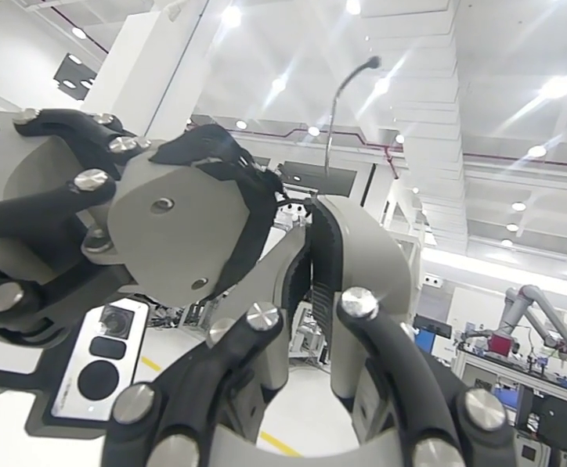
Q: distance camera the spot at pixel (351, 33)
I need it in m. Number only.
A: 3.630
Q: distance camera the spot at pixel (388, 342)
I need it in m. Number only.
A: 0.079
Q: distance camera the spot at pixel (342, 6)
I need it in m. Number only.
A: 3.330
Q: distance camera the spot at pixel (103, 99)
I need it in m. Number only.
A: 2.218
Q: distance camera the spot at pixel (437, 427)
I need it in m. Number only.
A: 0.062
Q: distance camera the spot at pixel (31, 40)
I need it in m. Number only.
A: 5.439
